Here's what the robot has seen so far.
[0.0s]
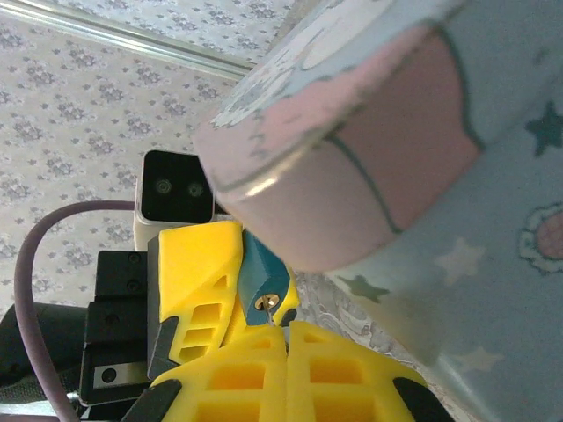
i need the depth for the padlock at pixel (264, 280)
Roughly 106 millimetres
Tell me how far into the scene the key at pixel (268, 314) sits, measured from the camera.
Roughly 119 millimetres
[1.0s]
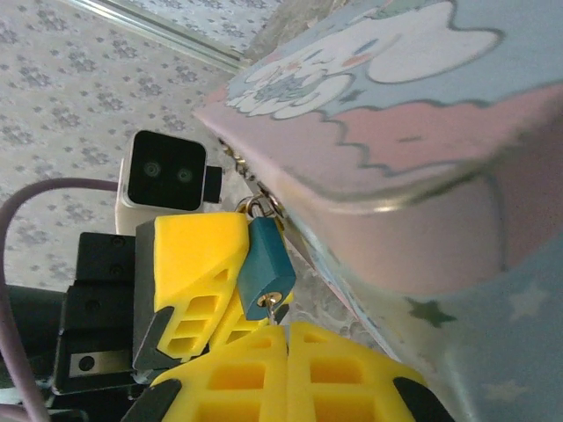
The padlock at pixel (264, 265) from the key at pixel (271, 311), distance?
Roughly 17 millimetres
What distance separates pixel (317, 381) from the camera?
Roughly 72 millimetres
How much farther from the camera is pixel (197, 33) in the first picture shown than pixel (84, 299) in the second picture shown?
562 millimetres
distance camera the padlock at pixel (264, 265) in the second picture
Roughly 106 millimetres
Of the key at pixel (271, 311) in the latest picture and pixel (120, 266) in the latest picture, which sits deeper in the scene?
Pixel (120, 266) in the latest picture
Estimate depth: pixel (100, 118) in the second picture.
Roughly 687 millimetres
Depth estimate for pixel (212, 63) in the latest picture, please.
Roughly 787 millimetres
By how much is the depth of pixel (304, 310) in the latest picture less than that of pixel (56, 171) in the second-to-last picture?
388 millimetres
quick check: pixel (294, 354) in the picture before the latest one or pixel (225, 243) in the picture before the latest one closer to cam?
Pixel (294, 354) in the picture before the latest one
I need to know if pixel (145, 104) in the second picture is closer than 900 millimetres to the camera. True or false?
True
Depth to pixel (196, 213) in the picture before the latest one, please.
Roughly 200 millimetres
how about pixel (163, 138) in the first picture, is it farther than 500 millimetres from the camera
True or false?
True
